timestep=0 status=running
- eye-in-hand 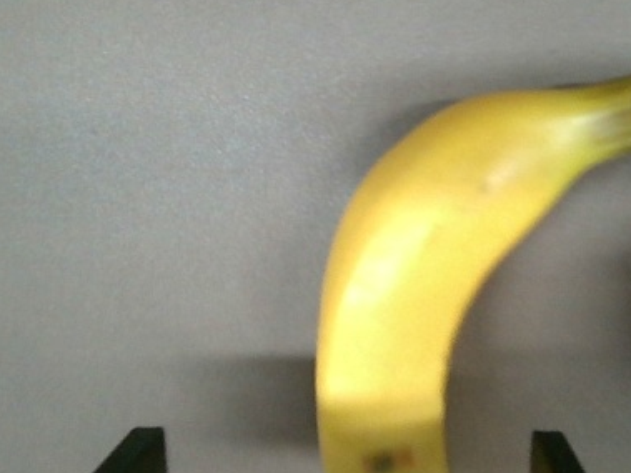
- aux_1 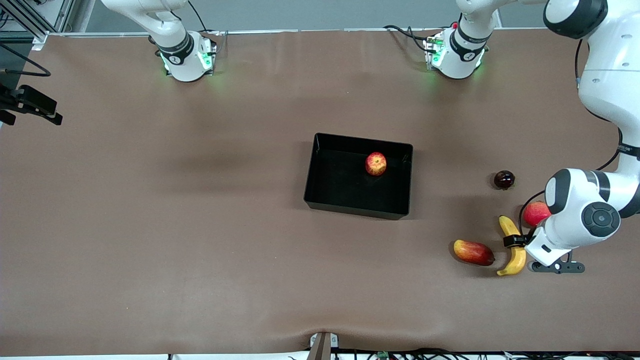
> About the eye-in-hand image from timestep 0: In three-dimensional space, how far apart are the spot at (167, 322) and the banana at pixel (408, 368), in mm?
Roughly 82mm
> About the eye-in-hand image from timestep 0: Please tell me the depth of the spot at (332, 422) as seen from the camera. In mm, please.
Roughly 154mm
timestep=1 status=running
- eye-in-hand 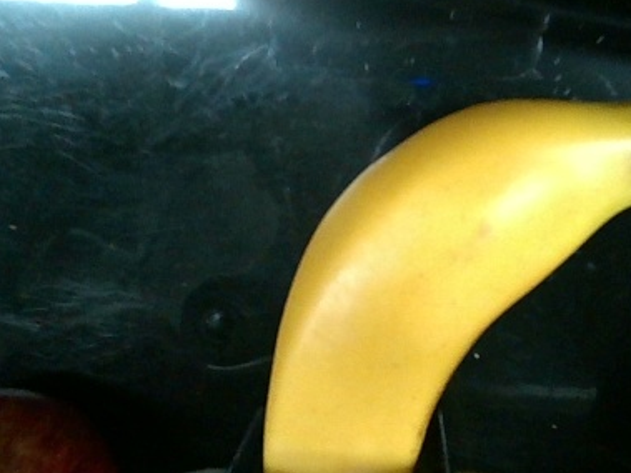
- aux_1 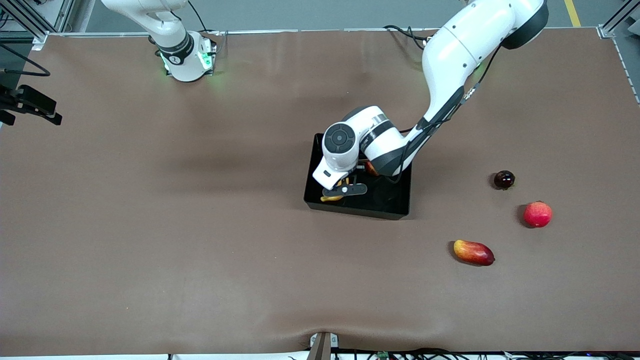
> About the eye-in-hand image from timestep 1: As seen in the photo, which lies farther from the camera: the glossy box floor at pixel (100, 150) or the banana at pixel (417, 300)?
The glossy box floor
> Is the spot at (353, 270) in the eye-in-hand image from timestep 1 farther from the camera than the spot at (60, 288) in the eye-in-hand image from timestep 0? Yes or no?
No
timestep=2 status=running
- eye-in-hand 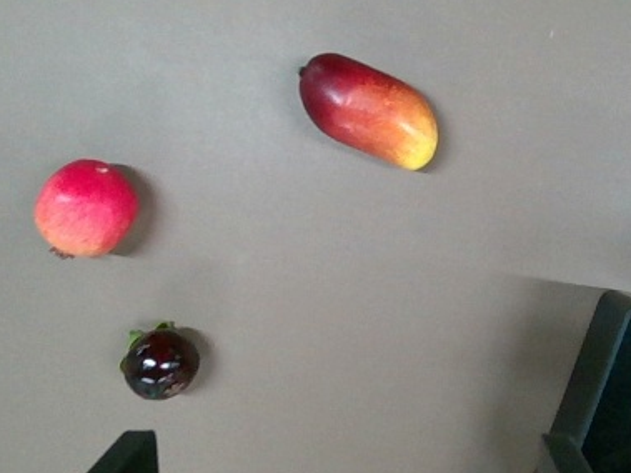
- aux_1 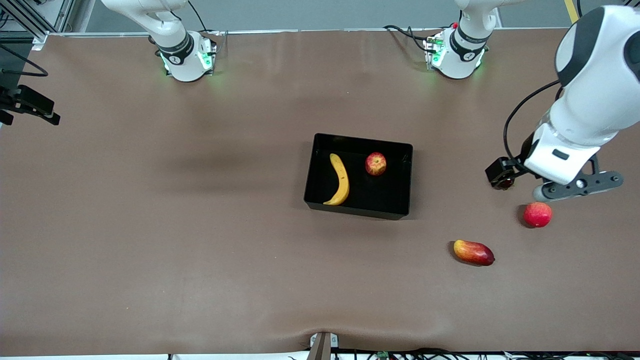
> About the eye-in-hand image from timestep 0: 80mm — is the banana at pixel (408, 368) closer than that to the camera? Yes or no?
No
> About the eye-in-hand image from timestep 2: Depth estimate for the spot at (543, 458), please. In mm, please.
Roughly 139mm
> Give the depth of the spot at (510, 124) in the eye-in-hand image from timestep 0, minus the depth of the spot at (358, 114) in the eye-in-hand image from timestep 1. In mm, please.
-32mm
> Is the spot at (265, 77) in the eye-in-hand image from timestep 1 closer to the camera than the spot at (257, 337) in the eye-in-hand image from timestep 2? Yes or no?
Yes
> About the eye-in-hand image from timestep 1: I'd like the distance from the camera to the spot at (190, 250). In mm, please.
Roughly 196mm
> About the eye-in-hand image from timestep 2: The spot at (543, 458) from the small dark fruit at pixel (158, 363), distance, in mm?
Roughly 453mm
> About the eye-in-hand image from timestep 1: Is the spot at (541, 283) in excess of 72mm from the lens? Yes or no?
Yes
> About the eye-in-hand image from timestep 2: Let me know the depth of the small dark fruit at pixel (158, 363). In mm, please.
Roughly 552mm
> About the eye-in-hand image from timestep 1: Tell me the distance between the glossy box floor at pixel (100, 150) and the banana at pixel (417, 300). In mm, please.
Roughly 119mm
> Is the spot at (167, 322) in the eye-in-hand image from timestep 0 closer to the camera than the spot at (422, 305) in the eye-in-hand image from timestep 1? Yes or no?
No
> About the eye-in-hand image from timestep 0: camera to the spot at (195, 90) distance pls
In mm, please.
Roughly 186mm
